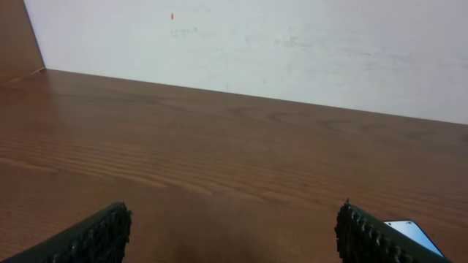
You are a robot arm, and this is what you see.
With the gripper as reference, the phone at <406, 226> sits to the right.
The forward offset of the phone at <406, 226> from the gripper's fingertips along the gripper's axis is 0.14 m.
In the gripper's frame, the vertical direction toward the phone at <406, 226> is down.
